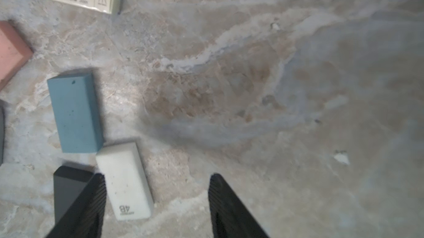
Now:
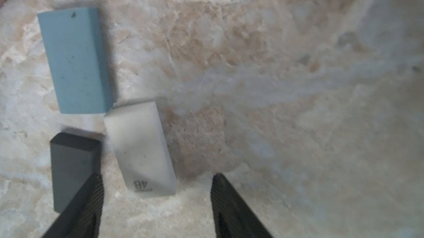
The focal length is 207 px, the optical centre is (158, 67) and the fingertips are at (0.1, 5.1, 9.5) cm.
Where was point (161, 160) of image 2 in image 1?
[141, 188]
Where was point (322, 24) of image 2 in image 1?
[250, 89]
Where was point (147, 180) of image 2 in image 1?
[130, 205]
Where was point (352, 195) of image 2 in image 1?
[288, 215]
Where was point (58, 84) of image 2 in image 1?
[61, 130]
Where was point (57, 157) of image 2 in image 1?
[59, 186]
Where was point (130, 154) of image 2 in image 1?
[116, 184]
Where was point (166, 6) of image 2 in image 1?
[141, 74]
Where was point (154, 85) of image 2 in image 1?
[134, 130]
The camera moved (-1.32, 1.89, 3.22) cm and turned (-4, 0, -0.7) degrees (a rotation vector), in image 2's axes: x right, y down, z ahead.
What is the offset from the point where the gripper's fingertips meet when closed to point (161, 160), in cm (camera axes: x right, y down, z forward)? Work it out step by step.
In image 1: (141, 188)
Lens distortion: small
With the camera's turn undone = (141, 188) rotated by (4, 0, 0.7) degrees = (140, 169)
Parallax in x = 140 - 161 = -21 px
Pixels from centre = 140 - 158 = -18 px
Depth = (focal length * move right - pixels from centre * move ahead) / parallax = (207 * (-1.32) - (-18) * 3.22) / (-21) = (-273.24 - (-57.96)) / (-21) = -215.28 / (-21) = 10.3 cm
Right of the camera: about 0.2 cm
Down from the camera: about 4.3 cm
From the fingertips = (right, down, depth) - fingertips = (0.2, 4.3, 10.3) - (0.1, 5.1, 9.5) = (0.1, -0.8, 0.8) cm
Between the fingers? maybe
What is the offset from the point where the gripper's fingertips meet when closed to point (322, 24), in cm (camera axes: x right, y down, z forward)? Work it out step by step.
In image 1: (250, 89)
Lens distortion: small
With the camera's turn undone = (250, 89) rotated by (4, 0, 0.7) degrees = (249, 76)
Parallax in x = 249 - 322 = -73 px
Pixels from centre = 249 - 158 = 91 px
Depth = (focal length * move right - pixels from centre * move ahead) / parallax = (207 * (-1.32) - 91 * 3.22) / (-73) = (-273.24 - 293.02) / (-73) = -566.26 / (-73) = 7.8 cm
Right of the camera = (x - centre x) * depth / focal length = (322 - 158) * 7.8 / 207 = 6.2 cm
Down from the camera = (y - centre y) * depth / focal length = (24 - 67) * 7.8 / 207 = -1.6 cm
From the fingertips = (right, down, depth) - fingertips = (6.2, -1.6, 7.8) - (0.1, 5.1, 9.5) = (6.1, -6.7, -1.7) cm
Between the fingers? no
